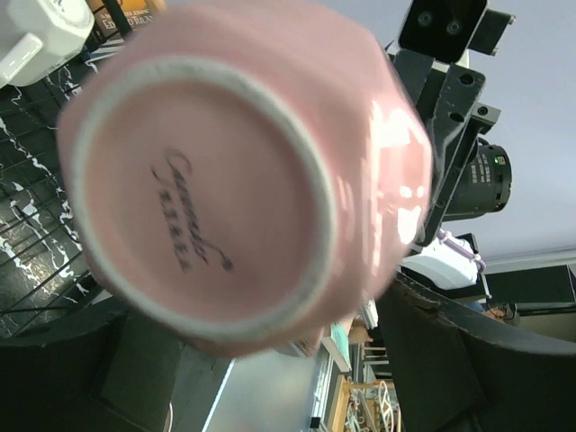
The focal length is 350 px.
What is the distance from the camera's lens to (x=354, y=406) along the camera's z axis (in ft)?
11.04

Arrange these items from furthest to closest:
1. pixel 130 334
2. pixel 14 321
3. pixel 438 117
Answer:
pixel 14 321 → pixel 438 117 → pixel 130 334

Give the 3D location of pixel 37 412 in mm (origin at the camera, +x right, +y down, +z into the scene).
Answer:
(-47, 36, 65)

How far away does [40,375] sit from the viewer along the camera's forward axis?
6.4 cm

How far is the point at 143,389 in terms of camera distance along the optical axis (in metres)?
0.10

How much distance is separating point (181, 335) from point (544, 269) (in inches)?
42.16

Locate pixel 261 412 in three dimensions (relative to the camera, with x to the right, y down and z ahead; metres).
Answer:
(-0.058, 0.405, 0.730)

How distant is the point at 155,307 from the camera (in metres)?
0.06

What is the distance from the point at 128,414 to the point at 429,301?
9.2cm

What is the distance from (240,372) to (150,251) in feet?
2.30

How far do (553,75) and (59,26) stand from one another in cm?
74.9

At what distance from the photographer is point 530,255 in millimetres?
832

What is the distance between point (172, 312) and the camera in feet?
0.21

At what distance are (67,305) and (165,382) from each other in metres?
0.38

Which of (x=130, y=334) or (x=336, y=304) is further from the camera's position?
(x=130, y=334)

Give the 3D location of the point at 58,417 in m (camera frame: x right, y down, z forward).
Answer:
(-0.047, 0.040, 0.071)

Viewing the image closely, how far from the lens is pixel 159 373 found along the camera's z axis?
112 millimetres

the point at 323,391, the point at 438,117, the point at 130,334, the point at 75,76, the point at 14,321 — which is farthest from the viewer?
the point at 323,391

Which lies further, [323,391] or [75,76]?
[323,391]

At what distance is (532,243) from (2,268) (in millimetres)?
984

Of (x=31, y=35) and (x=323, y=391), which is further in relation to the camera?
(x=323, y=391)

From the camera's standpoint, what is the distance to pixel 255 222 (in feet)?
0.19

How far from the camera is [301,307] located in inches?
2.32
